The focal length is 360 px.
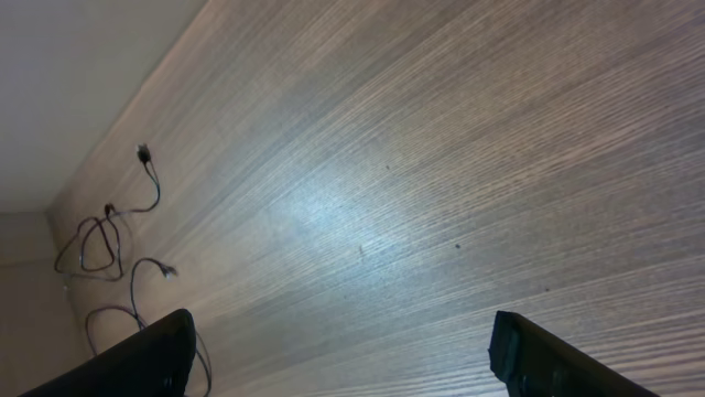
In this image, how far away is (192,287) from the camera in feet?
1.72

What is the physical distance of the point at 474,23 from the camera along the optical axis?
293 mm

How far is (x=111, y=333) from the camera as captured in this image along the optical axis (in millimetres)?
668

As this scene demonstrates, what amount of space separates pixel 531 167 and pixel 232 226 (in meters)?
0.35

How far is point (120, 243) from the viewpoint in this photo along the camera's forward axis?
626 mm

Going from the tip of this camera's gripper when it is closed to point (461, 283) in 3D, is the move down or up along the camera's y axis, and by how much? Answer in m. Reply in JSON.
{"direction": "down", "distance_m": 0.041}

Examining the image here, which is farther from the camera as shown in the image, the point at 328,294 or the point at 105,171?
the point at 105,171

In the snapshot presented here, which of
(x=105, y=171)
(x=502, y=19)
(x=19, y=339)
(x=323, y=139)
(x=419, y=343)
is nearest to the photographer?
(x=502, y=19)

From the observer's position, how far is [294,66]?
0.39 meters

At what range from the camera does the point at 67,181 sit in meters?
0.71

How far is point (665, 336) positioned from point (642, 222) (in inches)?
3.14

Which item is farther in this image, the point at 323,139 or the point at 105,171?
the point at 105,171

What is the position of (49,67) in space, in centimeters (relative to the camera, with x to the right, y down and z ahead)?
(-38.9, -16.8, 45.8)

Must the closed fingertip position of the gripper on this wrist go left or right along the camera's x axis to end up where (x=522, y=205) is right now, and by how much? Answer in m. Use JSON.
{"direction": "right", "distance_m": 0.139}

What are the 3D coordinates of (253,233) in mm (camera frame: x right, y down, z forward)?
(-119, 44, 446)

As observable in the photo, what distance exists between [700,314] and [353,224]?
26.8 cm

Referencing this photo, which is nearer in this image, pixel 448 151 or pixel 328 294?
pixel 448 151

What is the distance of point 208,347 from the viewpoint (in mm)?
513

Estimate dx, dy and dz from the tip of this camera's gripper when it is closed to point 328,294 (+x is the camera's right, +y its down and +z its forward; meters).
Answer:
(-0.022, 0.072, 0.297)

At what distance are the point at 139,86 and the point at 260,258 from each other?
34.8 cm

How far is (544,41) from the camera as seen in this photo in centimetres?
26.7

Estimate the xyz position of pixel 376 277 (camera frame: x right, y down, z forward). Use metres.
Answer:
(0.027, 0.080, 0.359)

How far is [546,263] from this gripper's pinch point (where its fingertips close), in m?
0.24

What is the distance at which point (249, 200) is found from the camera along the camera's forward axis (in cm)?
44.6

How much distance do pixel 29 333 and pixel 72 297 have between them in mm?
88

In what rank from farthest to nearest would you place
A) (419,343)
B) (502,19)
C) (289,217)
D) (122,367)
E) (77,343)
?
1. (77,343)
2. (289,217)
3. (419,343)
4. (502,19)
5. (122,367)
